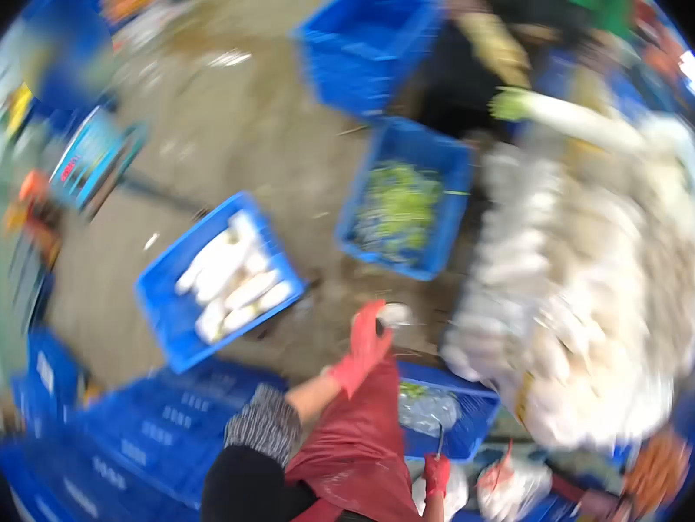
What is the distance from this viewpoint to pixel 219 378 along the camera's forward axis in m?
1.02

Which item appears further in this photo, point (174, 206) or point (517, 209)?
point (174, 206)

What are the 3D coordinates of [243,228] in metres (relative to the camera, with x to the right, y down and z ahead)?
(-0.353, -0.113, 0.856)

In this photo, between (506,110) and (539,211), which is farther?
(539,211)

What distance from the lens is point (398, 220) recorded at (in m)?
1.23

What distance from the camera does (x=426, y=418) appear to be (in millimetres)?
1128

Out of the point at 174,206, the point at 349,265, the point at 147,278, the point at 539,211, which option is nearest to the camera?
the point at 539,211

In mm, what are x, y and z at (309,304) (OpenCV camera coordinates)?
(-182, 206, 1246)

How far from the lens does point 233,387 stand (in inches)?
39.13

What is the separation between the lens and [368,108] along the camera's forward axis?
3.577 feet

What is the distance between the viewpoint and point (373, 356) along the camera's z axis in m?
0.52

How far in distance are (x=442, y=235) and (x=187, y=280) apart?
3.628 ft

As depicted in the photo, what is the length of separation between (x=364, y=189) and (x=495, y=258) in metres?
0.64

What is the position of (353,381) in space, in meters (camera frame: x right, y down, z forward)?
(0.013, 0.235, 0.482)

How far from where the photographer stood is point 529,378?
48.2 cm

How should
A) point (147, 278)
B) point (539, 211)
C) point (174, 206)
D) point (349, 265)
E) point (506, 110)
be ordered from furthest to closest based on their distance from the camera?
1. point (174, 206)
2. point (349, 265)
3. point (147, 278)
4. point (539, 211)
5. point (506, 110)

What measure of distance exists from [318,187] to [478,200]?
735 millimetres

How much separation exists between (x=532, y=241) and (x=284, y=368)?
4.166 feet

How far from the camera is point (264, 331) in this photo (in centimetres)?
124.0

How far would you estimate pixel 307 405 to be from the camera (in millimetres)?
431

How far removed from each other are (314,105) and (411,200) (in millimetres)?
714

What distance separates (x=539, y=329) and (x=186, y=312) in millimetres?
1252

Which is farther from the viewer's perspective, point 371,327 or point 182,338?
point 182,338
